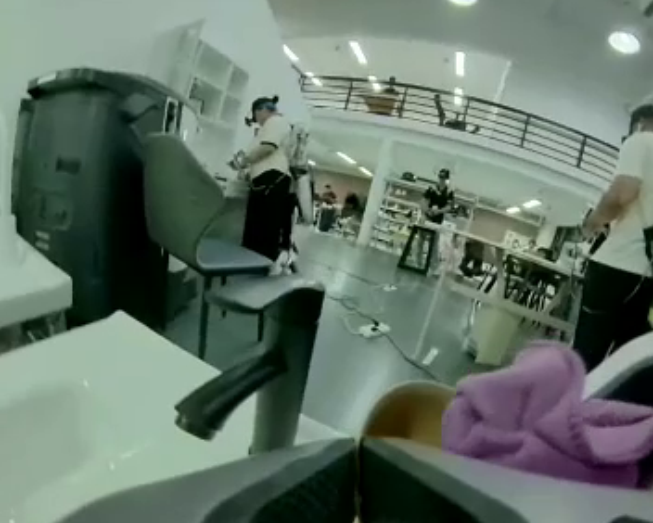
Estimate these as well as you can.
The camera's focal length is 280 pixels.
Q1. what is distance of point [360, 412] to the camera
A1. 0.92 m

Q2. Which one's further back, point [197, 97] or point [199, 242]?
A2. Point [197, 97]

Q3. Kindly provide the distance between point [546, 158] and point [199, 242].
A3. 5.28 m

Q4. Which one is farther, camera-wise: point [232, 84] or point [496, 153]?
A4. Point [496, 153]

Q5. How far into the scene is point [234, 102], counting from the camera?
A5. 2.46 m

